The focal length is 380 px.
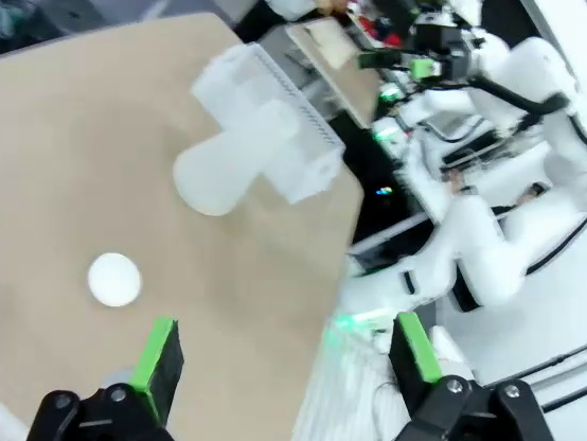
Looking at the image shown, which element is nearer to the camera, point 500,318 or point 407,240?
point 407,240

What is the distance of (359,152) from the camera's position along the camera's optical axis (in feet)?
6.55

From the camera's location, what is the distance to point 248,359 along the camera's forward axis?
44.2 centimetres

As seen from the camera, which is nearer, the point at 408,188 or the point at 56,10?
the point at 56,10

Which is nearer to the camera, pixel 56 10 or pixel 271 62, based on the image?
pixel 271 62

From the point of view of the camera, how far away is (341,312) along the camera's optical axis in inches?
34.96

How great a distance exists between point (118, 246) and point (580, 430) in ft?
8.54

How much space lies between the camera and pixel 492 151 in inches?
177.49

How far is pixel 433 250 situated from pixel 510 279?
188mm

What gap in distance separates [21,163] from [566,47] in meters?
4.75

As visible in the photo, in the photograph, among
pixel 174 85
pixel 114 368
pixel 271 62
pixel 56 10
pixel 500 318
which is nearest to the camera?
pixel 114 368

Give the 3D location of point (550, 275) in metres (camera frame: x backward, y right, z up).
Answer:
(-2.721, 2.180, -0.464)

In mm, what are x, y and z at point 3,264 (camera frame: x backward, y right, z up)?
(-269, -256, -39)

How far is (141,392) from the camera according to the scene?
0.09m

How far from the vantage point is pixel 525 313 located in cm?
267.8

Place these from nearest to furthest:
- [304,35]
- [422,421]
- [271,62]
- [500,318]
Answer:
[422,421], [271,62], [304,35], [500,318]

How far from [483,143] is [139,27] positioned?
4840 millimetres

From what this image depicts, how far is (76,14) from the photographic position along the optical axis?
1.10 meters

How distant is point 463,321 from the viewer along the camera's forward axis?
10.266 ft

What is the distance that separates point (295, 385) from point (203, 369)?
0.483ft

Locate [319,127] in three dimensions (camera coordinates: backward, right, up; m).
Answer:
(-0.792, 0.055, 0.195)

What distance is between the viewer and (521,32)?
351.1cm

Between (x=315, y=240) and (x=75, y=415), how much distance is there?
0.62 meters
